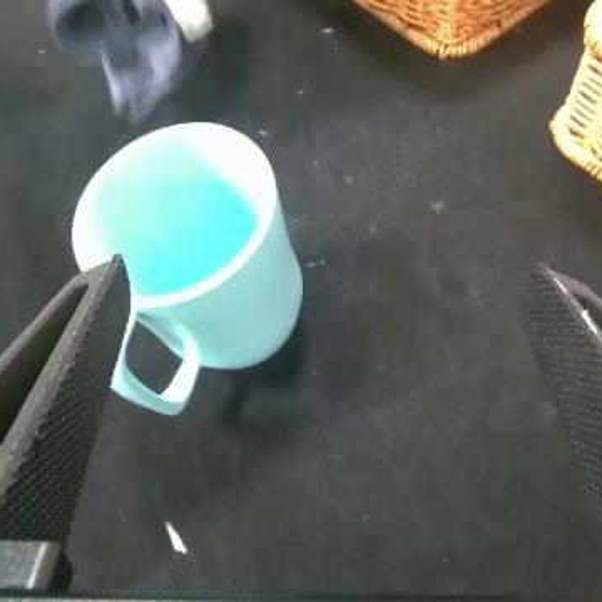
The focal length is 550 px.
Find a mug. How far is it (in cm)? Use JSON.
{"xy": [179, 208], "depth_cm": 24.4}
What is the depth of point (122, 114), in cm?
36.8
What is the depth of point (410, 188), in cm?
29.4
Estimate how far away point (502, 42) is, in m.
0.323
